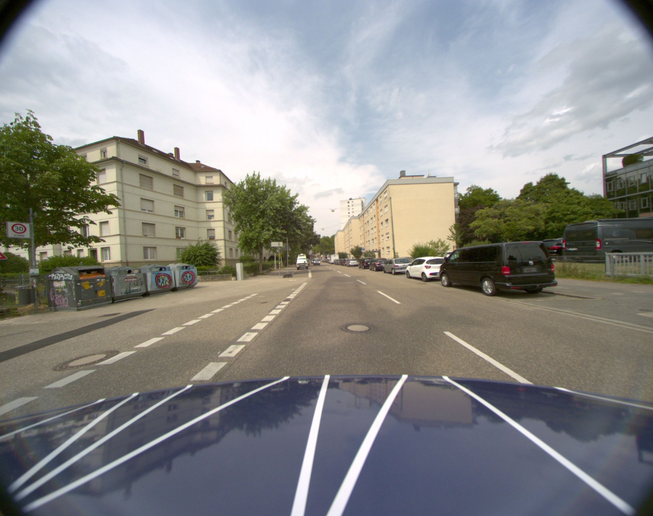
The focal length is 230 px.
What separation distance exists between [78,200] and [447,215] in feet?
157

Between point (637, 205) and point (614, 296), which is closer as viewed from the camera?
point (614, 296)

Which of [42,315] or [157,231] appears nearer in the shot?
[42,315]

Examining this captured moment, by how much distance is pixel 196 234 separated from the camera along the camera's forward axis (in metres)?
35.3

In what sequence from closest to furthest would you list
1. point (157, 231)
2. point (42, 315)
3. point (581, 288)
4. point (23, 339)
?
point (23, 339), point (581, 288), point (42, 315), point (157, 231)

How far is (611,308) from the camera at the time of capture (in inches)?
234

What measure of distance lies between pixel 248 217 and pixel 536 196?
171 feet

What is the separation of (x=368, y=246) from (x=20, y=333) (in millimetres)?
63791

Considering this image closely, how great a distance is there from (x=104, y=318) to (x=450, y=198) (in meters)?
49.0

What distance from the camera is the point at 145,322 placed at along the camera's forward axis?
7.02 metres

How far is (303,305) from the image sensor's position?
817 centimetres

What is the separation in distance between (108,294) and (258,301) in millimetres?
6891

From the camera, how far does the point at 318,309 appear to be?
7289 millimetres

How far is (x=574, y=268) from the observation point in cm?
1086

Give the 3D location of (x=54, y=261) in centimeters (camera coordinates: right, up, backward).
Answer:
(-2448, -9, -2051)

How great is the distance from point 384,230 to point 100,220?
43.9 metres

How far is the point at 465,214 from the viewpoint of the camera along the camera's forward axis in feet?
137

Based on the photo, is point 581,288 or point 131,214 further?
point 131,214

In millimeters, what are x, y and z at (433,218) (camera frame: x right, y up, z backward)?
(20003, 8003, -43496)

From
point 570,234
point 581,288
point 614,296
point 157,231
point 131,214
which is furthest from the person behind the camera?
point 157,231

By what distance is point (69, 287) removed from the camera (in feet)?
30.0

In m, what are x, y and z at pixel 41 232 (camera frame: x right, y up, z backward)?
(-12.57, 1.24, -10.07)

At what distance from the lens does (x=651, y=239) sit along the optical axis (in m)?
13.0
